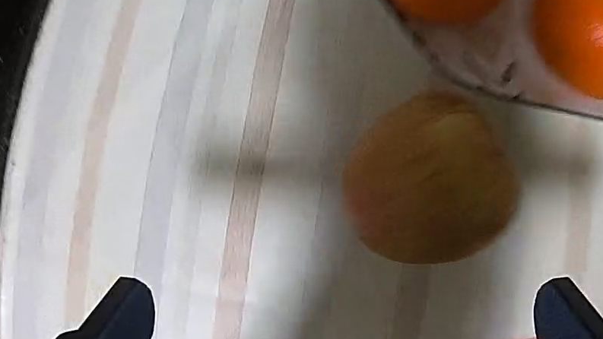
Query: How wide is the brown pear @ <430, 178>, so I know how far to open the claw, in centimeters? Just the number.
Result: 6.2
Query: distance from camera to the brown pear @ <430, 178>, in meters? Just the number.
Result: 0.153
